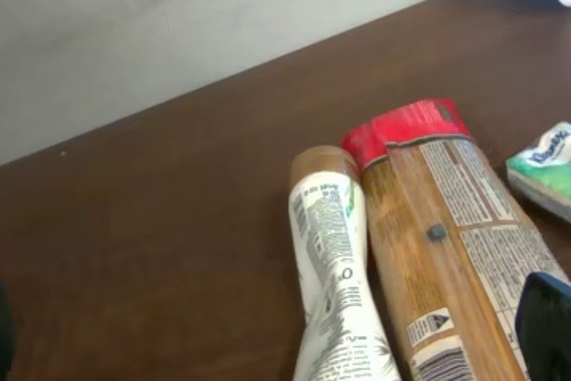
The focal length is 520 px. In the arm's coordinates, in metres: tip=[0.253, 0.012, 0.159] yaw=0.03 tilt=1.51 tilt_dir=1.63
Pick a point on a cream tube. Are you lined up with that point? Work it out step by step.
Cream tube: pixel (346, 369)
Spot straight below the gripper: below the picture
Error right in the picture ~ -0.015 m
Error up in the picture ~ 0.070 m
Picture right, in the arm's axes = (cos(yaw), sin(yaw)) = (cos(0.03), sin(0.03)) = (1.000, 0.030)
Picture up, in the arm's axes = (-sin(yaw), cos(yaw)) = (-0.030, 1.000)
Move = error right * picture right + error up * picture up = -0.015 * (1.000, 0.030) + 0.070 * (-0.030, 1.000) = (-0.017, 0.070) m
New position = tip + move = (0.253, 0.012) + (-0.017, 0.070) = (0.236, 0.082) m
Length of the move = sqrt((-0.017)**2 + 0.070**2) = 0.072 m
Lined up (within 0.02 m)? 0.072 >= 0.02, so no
